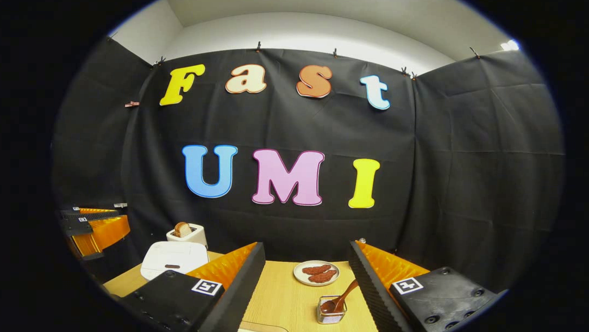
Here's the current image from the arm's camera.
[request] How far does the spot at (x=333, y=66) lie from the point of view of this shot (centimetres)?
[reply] 92.3 centimetres
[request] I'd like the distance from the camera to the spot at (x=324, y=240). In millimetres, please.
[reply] 849 millimetres
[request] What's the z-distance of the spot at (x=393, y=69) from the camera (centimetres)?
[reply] 98.4 centimetres
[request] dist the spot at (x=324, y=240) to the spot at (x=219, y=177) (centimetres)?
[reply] 66.6 centimetres
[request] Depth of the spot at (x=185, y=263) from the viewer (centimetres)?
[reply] 38.1 centimetres
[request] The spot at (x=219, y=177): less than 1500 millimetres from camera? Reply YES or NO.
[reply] YES
